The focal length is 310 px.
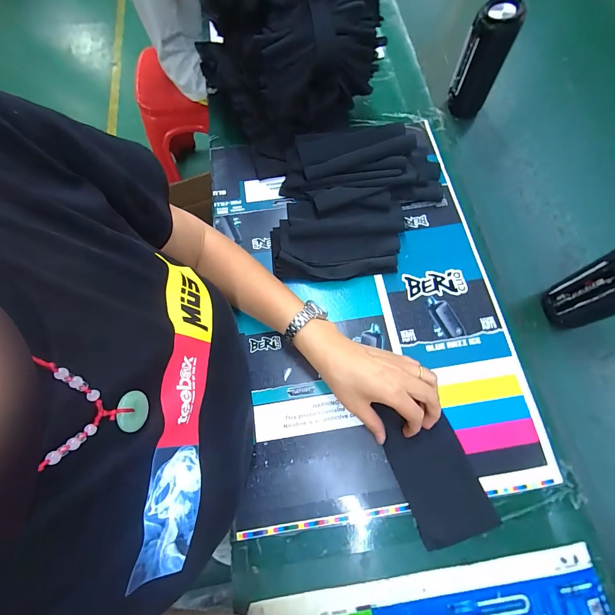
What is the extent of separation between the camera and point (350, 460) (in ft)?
1.18

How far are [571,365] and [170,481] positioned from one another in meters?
0.47

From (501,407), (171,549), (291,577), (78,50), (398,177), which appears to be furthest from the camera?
(78,50)

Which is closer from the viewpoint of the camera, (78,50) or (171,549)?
(171,549)

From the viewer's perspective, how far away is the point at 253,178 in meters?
0.49

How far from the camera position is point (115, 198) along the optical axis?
22.0cm

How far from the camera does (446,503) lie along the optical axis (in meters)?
0.34

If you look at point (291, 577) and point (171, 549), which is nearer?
point (171, 549)

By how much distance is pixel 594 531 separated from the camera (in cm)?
33.4

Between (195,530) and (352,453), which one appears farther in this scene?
(352,453)

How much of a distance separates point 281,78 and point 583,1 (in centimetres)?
69.1

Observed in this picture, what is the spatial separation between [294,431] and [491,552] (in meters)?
0.24

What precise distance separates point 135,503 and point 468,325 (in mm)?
399

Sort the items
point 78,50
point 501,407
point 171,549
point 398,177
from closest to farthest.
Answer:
point 171,549
point 501,407
point 398,177
point 78,50

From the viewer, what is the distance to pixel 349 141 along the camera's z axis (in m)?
0.46

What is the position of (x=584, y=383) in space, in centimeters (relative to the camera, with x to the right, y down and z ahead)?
(35.1, 9.6, 38.7)

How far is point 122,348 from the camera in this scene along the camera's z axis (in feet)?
0.57

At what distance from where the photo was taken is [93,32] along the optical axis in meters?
1.50

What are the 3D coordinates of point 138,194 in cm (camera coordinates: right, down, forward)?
(-13.4, -9.0, 24.3)

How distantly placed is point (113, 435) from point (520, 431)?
0.41 meters

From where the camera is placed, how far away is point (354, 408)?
335 mm

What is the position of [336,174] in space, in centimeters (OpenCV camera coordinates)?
(4.3, -19.6, 45.1)

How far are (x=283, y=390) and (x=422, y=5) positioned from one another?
36.50 inches
